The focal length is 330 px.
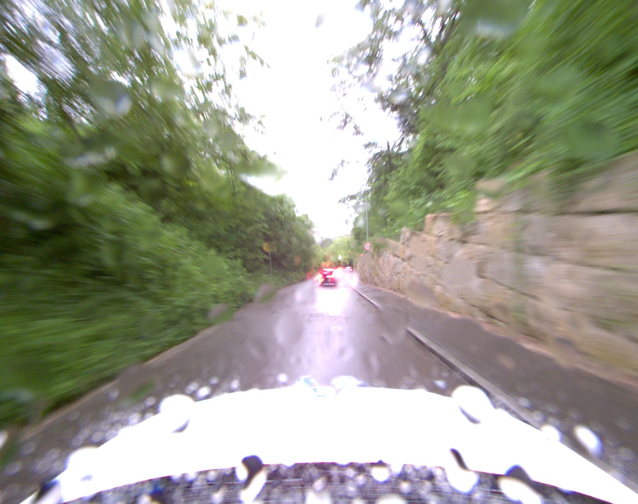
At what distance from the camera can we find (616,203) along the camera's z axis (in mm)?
4035

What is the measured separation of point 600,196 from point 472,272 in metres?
3.76

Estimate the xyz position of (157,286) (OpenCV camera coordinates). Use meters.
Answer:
(-3.79, 0.82, 7.68)

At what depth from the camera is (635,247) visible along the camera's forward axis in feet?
12.4

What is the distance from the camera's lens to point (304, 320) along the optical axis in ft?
29.4

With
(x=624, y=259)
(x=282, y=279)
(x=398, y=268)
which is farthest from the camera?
(x=282, y=279)

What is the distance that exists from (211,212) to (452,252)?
12592mm

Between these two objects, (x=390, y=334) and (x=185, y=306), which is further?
(x=185, y=306)

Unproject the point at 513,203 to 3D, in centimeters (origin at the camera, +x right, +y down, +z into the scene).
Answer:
(379, -92, 638)

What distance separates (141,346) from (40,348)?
176 centimetres

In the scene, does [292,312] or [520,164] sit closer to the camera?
[520,164]

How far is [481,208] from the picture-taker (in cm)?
760

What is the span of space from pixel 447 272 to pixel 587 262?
195 inches

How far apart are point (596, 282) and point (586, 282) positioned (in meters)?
0.14

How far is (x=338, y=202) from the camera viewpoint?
37485mm

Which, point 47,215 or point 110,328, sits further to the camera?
point 47,215

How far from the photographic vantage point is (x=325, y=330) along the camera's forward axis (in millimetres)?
7658

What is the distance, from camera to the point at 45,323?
13.1ft

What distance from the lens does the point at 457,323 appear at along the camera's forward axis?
7046 millimetres

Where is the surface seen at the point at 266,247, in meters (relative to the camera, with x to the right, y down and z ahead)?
(-3.72, -0.28, 23.27)

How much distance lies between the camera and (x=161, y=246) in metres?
8.62

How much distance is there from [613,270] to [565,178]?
1.64 meters

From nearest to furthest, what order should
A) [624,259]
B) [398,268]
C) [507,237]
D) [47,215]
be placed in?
1. [624,259]
2. [507,237]
3. [47,215]
4. [398,268]
